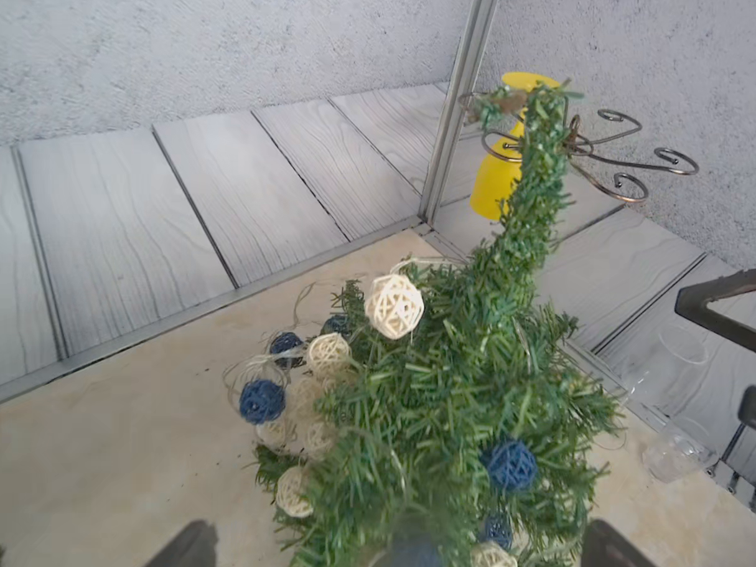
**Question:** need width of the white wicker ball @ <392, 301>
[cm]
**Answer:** 3 cm

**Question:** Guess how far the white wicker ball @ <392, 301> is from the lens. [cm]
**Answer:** 20 cm

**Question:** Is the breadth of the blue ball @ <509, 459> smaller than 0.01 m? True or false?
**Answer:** false

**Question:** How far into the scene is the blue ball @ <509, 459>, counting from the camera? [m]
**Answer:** 0.21 m

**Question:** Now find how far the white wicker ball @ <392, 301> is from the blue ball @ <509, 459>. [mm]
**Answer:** 93 mm

